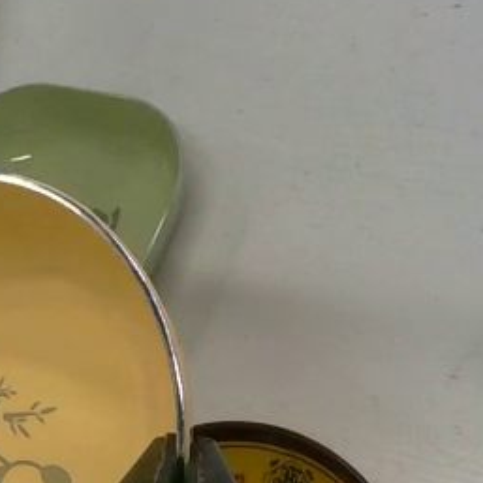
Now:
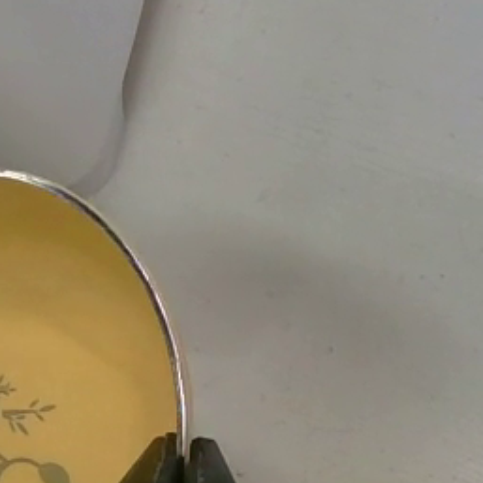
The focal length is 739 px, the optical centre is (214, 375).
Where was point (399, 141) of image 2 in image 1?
[196, 123]
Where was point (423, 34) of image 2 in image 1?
[209, 32]
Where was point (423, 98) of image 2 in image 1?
[214, 84]
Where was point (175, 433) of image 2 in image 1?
on the gripper
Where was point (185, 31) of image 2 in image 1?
[3, 57]
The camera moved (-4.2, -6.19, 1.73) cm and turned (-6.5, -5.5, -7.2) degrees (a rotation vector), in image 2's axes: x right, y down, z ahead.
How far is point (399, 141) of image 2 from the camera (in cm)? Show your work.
Match in image 1: (196, 123)
Lens distortion: small
Corrected for the turn = (196, 123) rotated by (6.5, 5.5, 7.2) degrees = (307, 28)
Disparity in y = 28 - 141 = -113 px
Pixels from centre = 28 - 375 = -347 px
Depth = (focal length * move down - pixels from centre * move ahead) / disparity = (739 * (-6.19) - (-347) * 1.73) / (-113) = (-4574.41 - (-600.31)) / (-113) = -3974.1 / (-113) = 35.2 cm
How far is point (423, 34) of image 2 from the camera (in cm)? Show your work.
Match in image 1: (209, 32)
Lens distortion: small
Corrected for the turn = (209, 32) rotated by (6.5, 5.5, 7.2) degrees = (334, -72)
Disparity in y = -72 - 34 = -106 px
Pixels from centre = -72 - 375 = -447 px
Depth = (focal length * move down - pixels from centre * move ahead) / disparity = (739 * (-6.19) - (-447) * 1.73) / (-106) = (-4574.41 - (-773.31)) / (-106) = -3801.1 / (-106) = 35.9 cm
